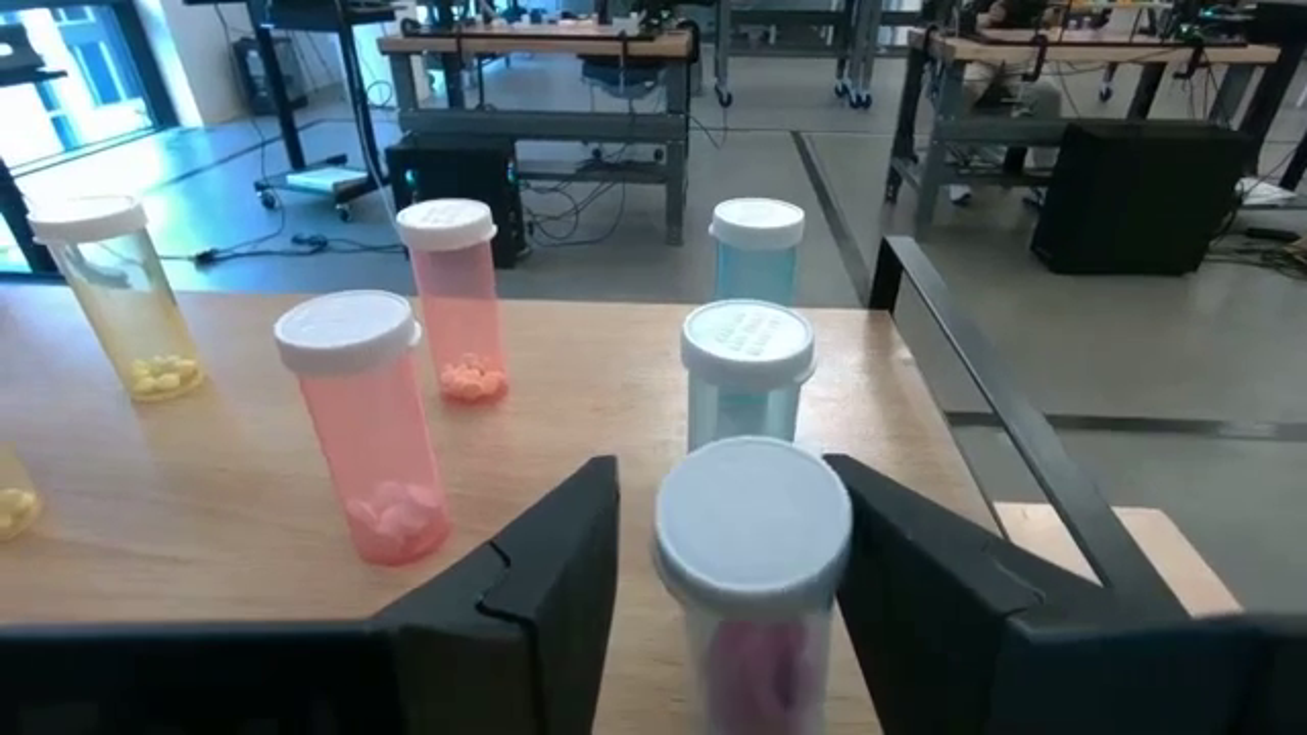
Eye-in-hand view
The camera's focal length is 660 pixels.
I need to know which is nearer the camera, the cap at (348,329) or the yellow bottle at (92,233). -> cap
